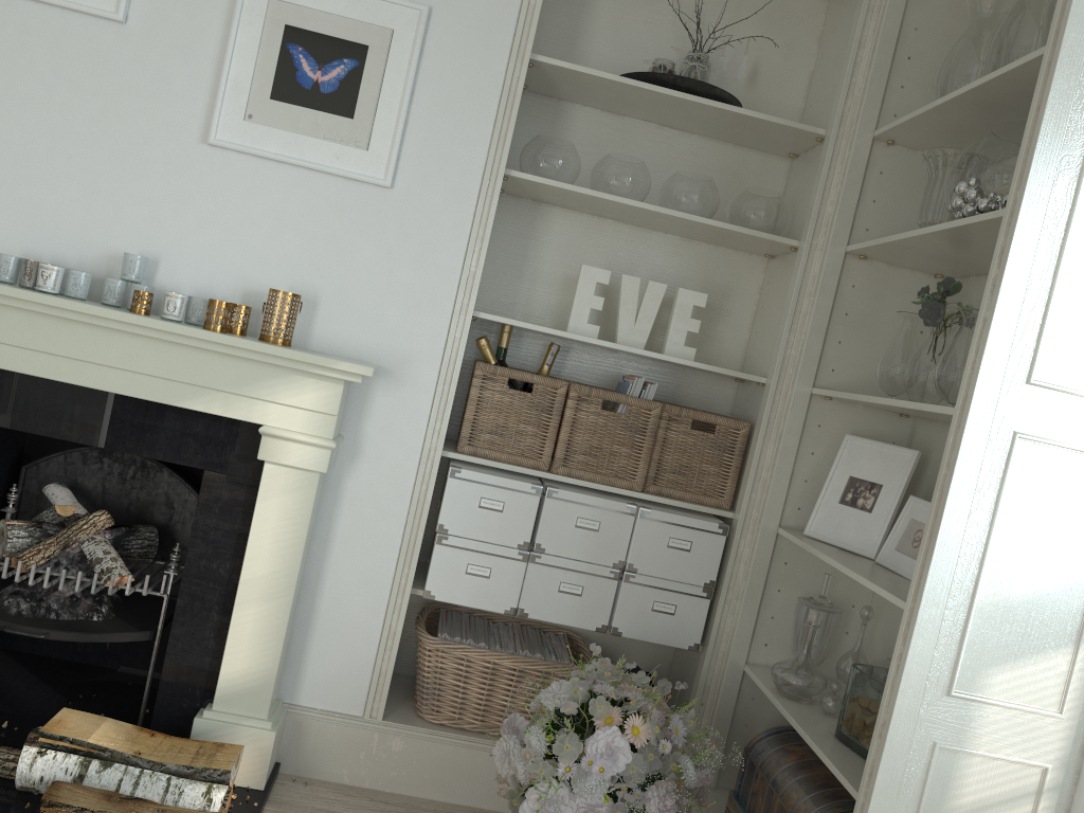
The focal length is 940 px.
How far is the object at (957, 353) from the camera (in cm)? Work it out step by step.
Endpoints: (965, 305), (942, 399)
Actual span ≈ 23.1 cm
Span in the image = √((965 − 942)² + (399 − 305)²) = 97 px
Distance from the camera = focal length × actual span / span in the image = 940 × 23.1 / 97 = 223.9 cm
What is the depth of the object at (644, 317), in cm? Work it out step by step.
Endpoints: (574, 297), (699, 328)
Actual span ≈ 38.7 cm
Span in the image = √((699 − 574)² + (328 − 297)²) = 129 px
Distance from the camera = focal length × actual span / span in the image = 940 × 38.7 / 129 = 282.0 cm
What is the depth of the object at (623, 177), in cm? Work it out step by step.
Endpoints: (591, 172), (650, 186)
Actual span ≈ 18.2 cm
Span in the image = √((650 − 591)² + (186 − 172)²) = 61 px
Distance from the camera = focal length × actual span / span in the image = 940 × 18.2 / 61 = 280.5 cm
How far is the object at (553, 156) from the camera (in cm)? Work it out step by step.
Endpoints: (520, 153), (580, 168)
Actual span ≈ 18.3 cm
Span in the image = √((580 − 520)² + (168 − 153)²) = 62 px
Distance from the camera = focal length × actual span / span in the image = 940 × 18.3 / 62 = 277.5 cm
